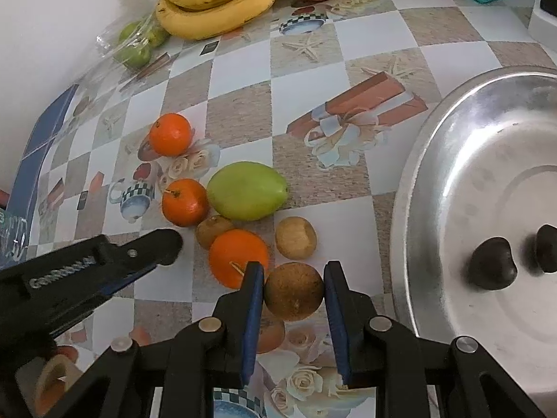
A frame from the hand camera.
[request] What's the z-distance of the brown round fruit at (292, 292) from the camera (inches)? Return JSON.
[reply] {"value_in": 4.4}
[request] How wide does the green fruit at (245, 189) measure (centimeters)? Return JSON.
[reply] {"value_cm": 3.7}
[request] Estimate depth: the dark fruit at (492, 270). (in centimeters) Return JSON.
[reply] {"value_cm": 12.0}
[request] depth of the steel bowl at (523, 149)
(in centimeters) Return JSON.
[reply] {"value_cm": 14.8}
